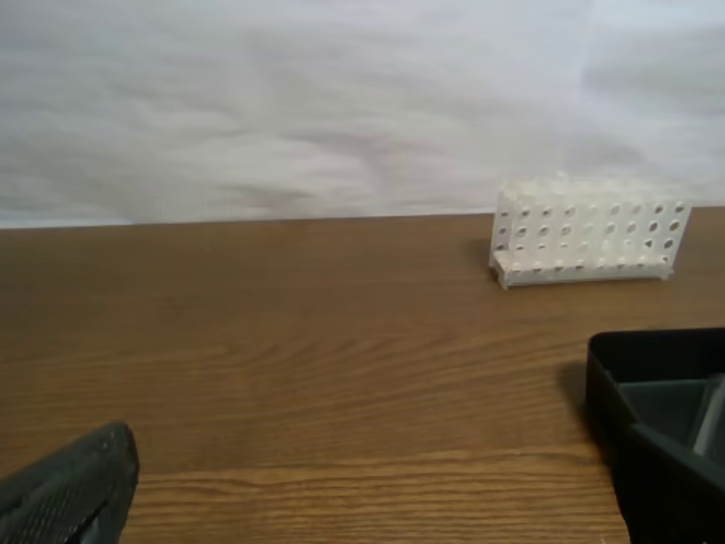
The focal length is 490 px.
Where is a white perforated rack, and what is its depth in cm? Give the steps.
Location: (579, 231)
Edge pixels: (492, 235), (686, 224)
Size in pixels = √((686 - 492)² + (235 - 224)²) = 194 px
Physical size ≈ 18.4 cm
Depth = focal length × physical size / size in pixels = 490 × 18.4 / 194 = 46.5 cm
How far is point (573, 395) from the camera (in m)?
0.354
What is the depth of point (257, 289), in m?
0.484
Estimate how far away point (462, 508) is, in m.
0.275
